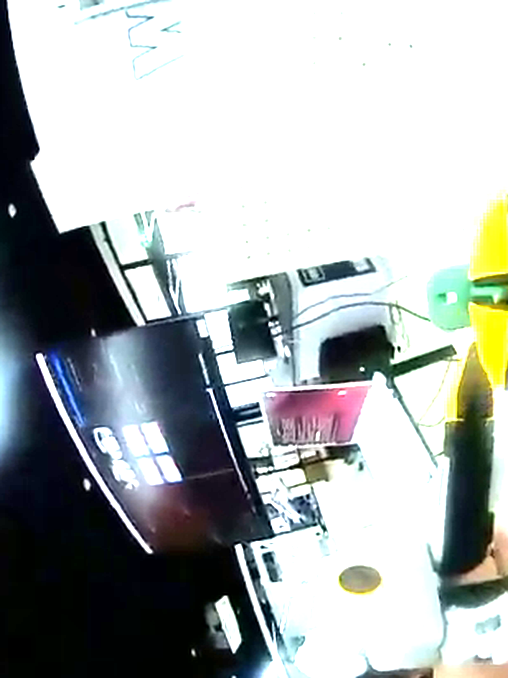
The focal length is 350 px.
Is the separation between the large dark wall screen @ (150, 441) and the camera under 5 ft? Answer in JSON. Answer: {"estimate": true}
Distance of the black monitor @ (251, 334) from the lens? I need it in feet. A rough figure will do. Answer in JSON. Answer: {"estimate_ft": 10}
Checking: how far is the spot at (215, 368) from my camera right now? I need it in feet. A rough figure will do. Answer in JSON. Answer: {"estimate_ft": 2}
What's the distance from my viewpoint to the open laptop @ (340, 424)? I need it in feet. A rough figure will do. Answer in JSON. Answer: {"estimate_ft": 3}
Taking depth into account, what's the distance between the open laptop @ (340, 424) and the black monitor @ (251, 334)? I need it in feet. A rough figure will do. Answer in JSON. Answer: {"estimate_ft": 7}
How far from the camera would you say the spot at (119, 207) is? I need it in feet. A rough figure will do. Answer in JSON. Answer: {"estimate_ft": 9}
